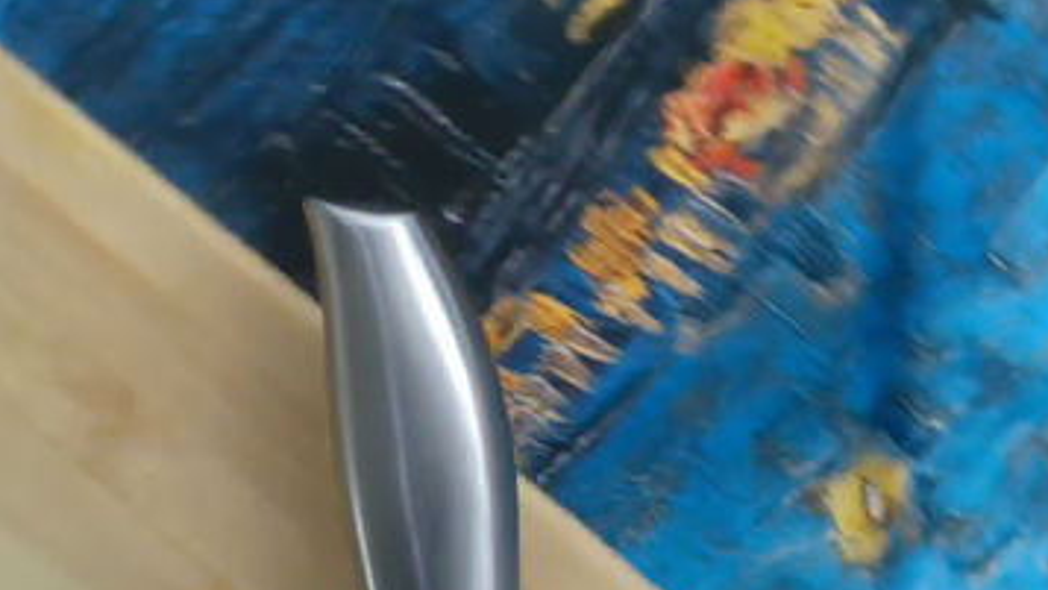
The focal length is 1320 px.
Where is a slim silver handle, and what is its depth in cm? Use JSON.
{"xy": [418, 409], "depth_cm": 16.6}
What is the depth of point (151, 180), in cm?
28.5
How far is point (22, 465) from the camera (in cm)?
28.5
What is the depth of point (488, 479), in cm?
16.6
